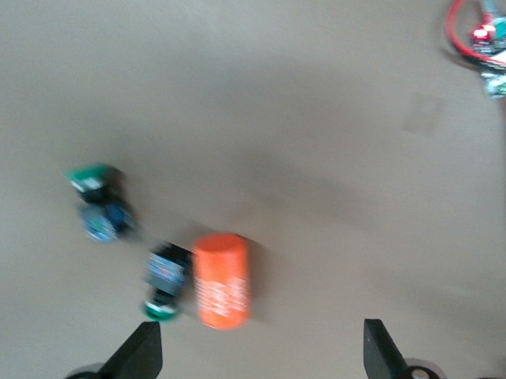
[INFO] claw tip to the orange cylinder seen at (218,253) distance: 15 cm
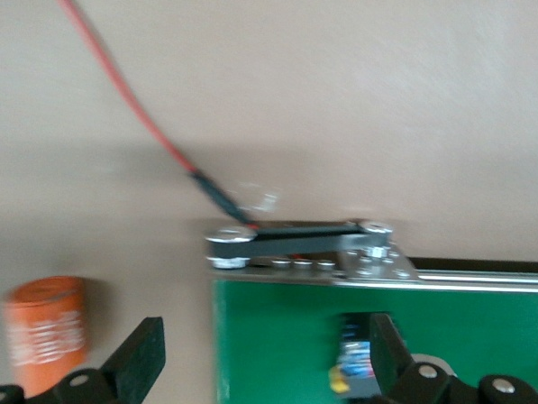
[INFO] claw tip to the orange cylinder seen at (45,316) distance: 20 cm
